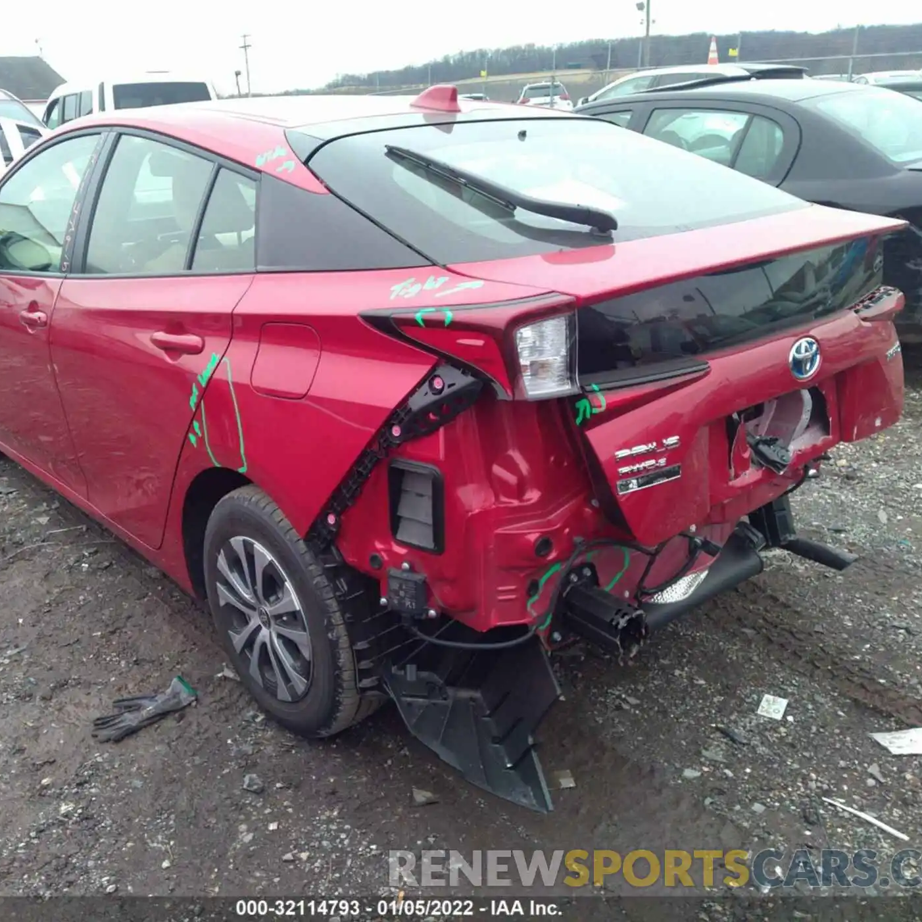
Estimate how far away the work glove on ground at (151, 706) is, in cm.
296.5
